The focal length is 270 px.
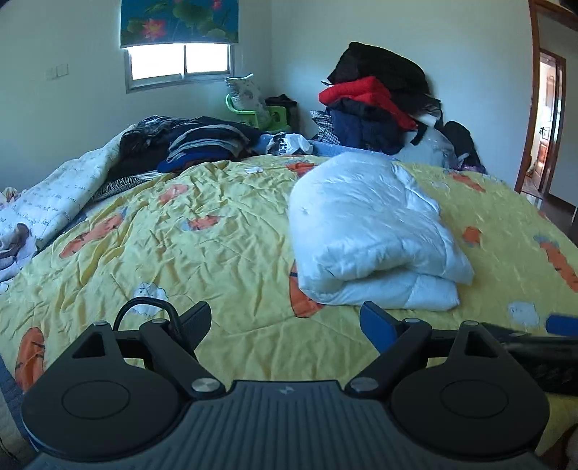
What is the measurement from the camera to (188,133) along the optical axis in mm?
828

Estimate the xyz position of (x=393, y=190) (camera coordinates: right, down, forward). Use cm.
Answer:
(17.3, -8.2, 40.7)

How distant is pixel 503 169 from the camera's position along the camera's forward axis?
162.1 cm

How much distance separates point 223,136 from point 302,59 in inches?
83.93

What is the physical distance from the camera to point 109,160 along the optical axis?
0.850m

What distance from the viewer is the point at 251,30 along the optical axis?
2170mm

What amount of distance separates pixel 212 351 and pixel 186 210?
0.366 m

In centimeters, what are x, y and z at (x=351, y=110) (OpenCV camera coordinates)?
(42.4, -84.8, 157.9)

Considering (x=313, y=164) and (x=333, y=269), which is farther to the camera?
(x=313, y=164)

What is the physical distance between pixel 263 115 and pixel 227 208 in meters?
1.900

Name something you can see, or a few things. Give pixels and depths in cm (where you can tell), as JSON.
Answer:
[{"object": "yellow bedspread", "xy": [202, 239], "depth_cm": 48.1}, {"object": "white padded garment", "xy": [372, 231], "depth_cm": 30.0}, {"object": "doorway", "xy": [546, 127]}, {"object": "white quilt", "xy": [54, 203], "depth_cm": 64.1}]

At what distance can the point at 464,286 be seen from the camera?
0.362 metres

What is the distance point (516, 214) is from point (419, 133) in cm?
129.7

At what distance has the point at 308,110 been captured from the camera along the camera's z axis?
2.540m

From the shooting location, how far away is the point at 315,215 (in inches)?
14.49

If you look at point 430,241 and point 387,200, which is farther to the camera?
point 387,200

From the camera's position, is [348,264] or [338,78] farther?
[338,78]

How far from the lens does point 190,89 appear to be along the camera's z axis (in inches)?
78.34
